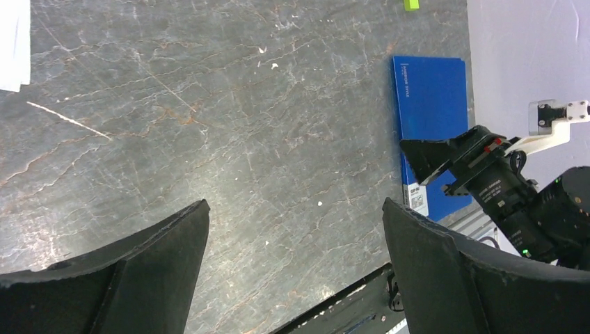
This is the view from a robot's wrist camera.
Q1. Does the gap between the lens and point x=440, y=259 exceed 200 mm?
A1. No.

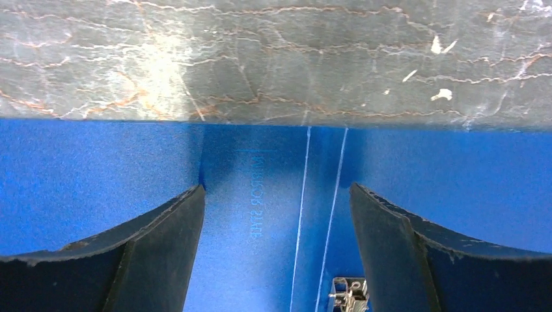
Q2. Does the gap between the lens and point x=487, y=103 exceed 69 mm?
A2. Yes.

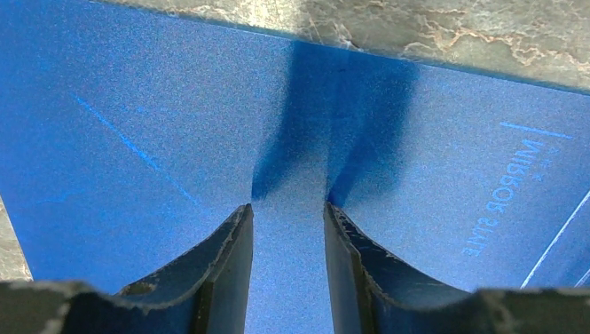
Q3. Does the gap between the lens and point x=326, y=57 exceed 90 mm?
A3. Yes.

